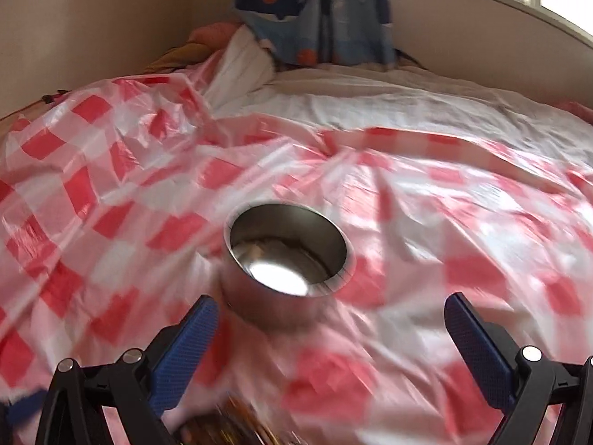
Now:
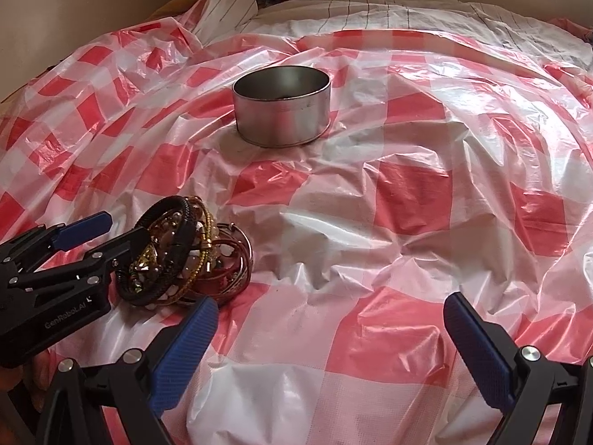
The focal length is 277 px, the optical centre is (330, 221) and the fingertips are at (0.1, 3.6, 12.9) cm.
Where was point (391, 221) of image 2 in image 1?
[455, 423]
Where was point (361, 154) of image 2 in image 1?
[426, 347]
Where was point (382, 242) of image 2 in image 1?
out of view
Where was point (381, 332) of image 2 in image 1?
out of view
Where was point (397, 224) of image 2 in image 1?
[461, 425]
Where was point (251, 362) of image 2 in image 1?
out of view
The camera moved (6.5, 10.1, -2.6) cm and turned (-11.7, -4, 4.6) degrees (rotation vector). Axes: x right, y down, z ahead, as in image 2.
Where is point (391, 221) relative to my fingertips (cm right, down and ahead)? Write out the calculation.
In image 1: (455, 423)
Lens distortion: too large to triangulate
Depth by eye ≈ 18.0 cm
Right of the camera = (x − centre x) × depth / focal length = (391 − 330) × 18.0 / 277 = 4.0 cm
Down from the camera = (y − centre y) × depth / focal length = (221 − 221) × 18.0 / 277 = 0.0 cm
From the fingertips = (right, down, depth) − fingertips = (4.0, 0.0, 18.0) − (0.1, 3.6, 12.9) = (3.9, -3.6, 5.1) cm
Would the fingertips close on that exact spot? no
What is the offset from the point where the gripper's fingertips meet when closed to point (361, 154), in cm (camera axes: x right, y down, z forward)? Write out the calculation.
In image 1: (426, 347)
Lens distortion: too large to triangulate
Depth by eye ≈ 21.7 cm
Right of the camera ≈ 2.5 cm
Down from the camera ≈ -5.4 cm
From the fingertips = (right, down, depth) − fingertips = (2.5, -5.4, 21.7) − (0.1, 3.6, 12.9) = (2.4, -9.0, 8.8) cm
Would the fingertips close on that exact spot? no
